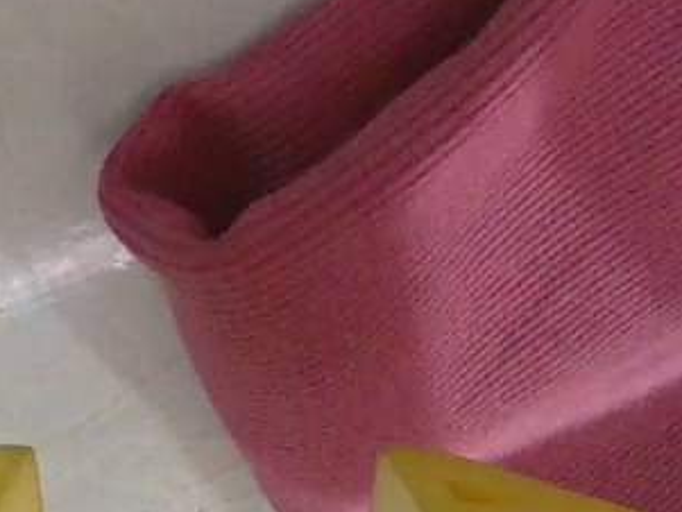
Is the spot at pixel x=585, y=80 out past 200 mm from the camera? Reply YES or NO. NO
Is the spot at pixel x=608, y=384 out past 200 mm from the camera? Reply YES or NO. NO
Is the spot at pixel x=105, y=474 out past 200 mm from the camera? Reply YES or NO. NO
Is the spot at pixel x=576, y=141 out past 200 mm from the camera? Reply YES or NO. NO
